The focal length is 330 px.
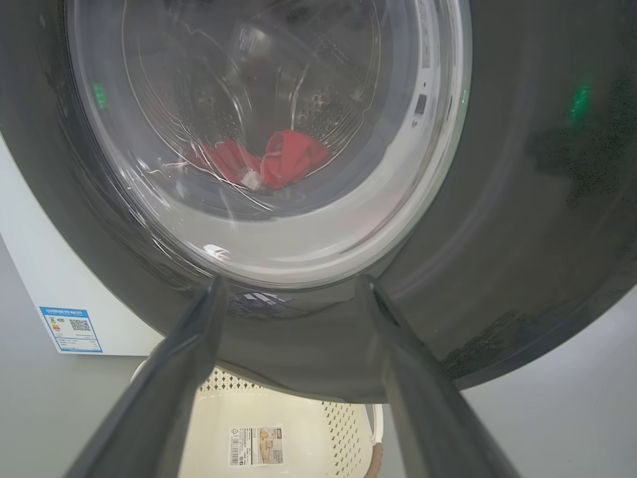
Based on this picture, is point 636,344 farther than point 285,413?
Yes

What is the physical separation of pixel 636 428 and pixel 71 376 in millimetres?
1045

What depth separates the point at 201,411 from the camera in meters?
0.50

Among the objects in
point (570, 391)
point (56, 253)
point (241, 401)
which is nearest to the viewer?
point (56, 253)

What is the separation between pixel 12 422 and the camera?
1.412 feet

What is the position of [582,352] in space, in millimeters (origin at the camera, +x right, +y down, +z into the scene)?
(602, 260, 774)

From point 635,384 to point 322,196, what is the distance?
0.84 metres

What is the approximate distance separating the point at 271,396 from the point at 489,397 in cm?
41.4

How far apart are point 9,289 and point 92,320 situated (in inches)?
12.53

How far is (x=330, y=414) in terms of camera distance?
0.52 m

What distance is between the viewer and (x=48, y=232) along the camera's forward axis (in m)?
0.36

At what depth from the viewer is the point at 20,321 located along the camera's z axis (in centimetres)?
55.4

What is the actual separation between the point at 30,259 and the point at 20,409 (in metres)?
0.26

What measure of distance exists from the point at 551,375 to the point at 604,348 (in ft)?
0.68

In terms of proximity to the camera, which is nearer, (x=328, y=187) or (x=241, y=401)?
(x=328, y=187)

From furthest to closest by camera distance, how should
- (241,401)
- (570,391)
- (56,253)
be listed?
1. (570,391)
2. (241,401)
3. (56,253)

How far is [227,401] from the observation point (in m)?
0.52

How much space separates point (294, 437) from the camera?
49.8cm

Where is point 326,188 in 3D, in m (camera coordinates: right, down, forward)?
(0.008, -0.061, 0.398)

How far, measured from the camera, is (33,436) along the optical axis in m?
0.42

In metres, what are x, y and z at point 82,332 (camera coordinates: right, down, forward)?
(-0.377, 0.151, 0.480)

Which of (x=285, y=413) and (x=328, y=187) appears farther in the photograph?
(x=285, y=413)

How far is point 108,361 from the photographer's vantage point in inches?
21.18
